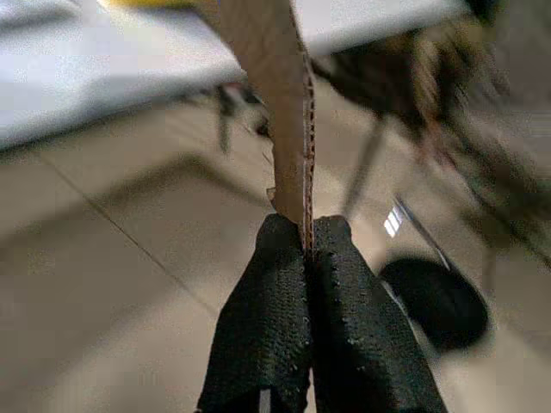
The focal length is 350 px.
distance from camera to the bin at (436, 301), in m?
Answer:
0.840 meters from the camera.
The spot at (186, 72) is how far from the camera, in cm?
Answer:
I'd estimate 29.7 centimeters.
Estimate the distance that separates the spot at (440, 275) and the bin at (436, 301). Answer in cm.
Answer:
6.9 centimeters or so.
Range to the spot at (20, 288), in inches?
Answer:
Estimated at 34.5 inches.
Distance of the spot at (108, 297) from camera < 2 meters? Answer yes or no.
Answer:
Yes
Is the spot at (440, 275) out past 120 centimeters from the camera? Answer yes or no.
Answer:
No
